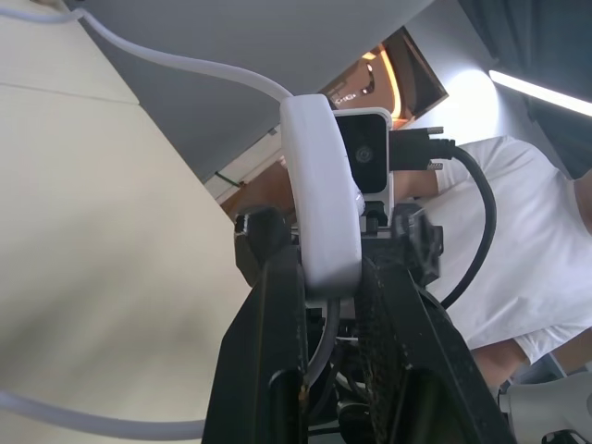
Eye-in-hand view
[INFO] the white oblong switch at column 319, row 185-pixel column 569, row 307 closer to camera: white oblong switch at column 319, row 185
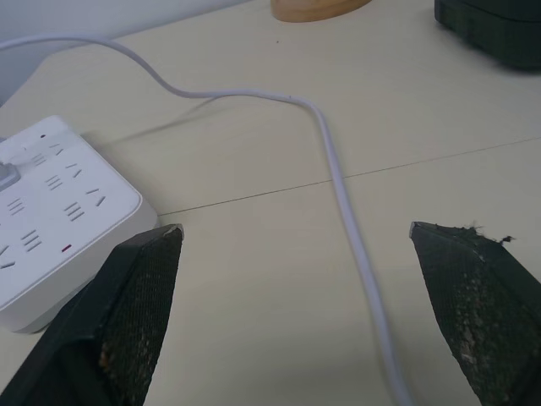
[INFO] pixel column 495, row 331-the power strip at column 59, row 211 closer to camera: pixel column 495, row 331
